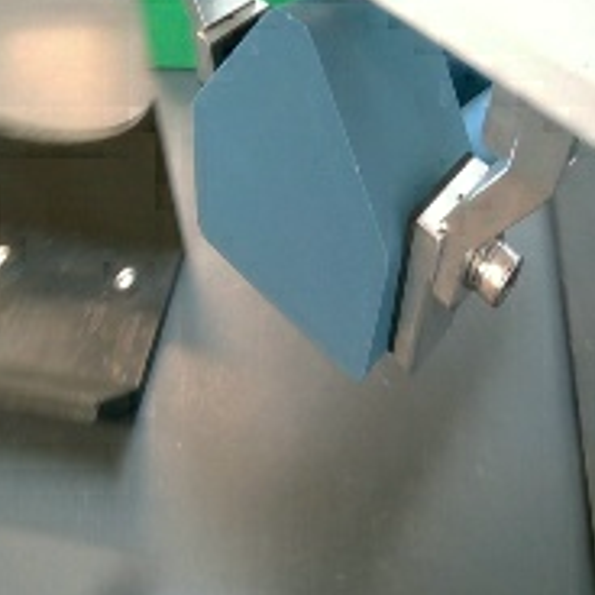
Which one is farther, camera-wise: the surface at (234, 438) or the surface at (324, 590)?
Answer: the surface at (234, 438)
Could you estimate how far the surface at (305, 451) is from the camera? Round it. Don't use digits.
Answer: twenty-three centimetres
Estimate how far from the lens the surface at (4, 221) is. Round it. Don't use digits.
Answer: twenty-nine centimetres
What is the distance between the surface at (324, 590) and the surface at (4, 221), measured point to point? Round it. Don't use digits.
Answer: twenty-four centimetres
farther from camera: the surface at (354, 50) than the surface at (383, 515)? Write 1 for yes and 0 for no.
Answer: 0
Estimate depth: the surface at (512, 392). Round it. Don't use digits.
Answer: twenty-four centimetres
